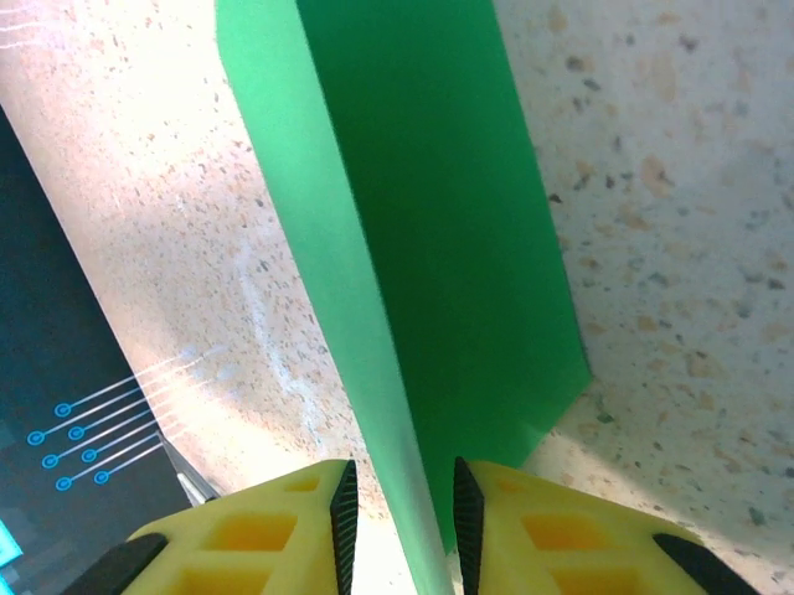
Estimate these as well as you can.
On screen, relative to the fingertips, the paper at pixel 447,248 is higher.
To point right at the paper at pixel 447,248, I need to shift 0.7 cm right and 4.5 cm up.
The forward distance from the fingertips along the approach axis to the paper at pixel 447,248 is 0.8 cm.
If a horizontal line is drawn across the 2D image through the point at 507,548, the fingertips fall above it.
